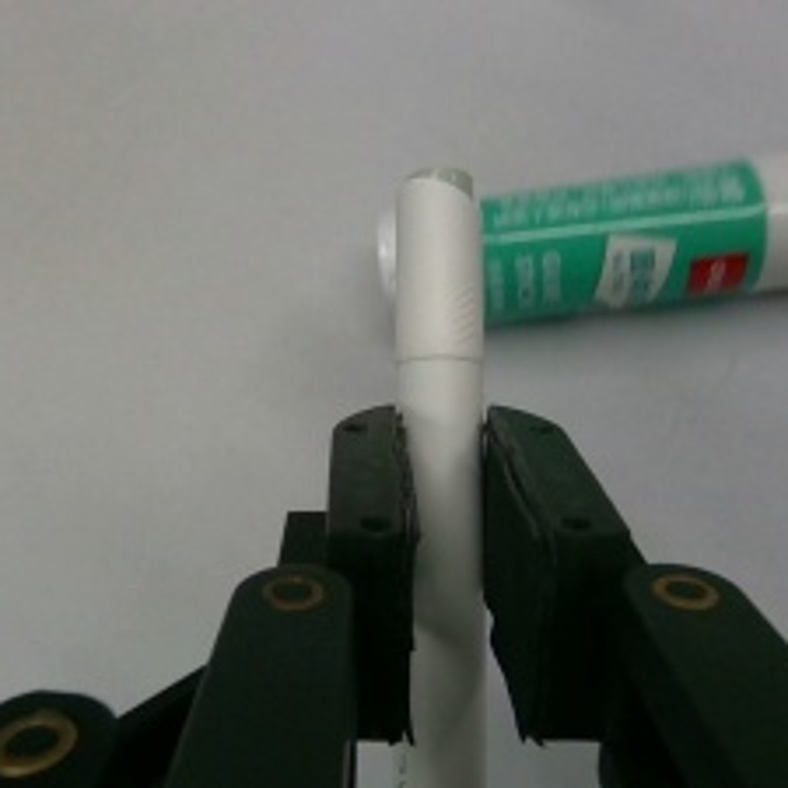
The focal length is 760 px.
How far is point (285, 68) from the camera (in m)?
0.19
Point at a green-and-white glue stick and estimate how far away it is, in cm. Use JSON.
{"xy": [768, 222], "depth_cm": 13.8}
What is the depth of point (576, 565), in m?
0.07
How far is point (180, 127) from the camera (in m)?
0.19
